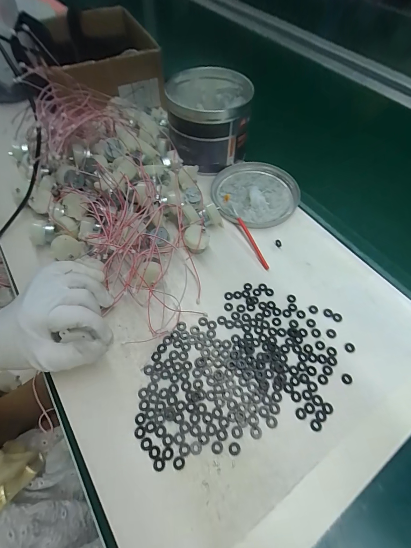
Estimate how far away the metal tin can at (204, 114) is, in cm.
44.0
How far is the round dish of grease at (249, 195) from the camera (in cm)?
42.0
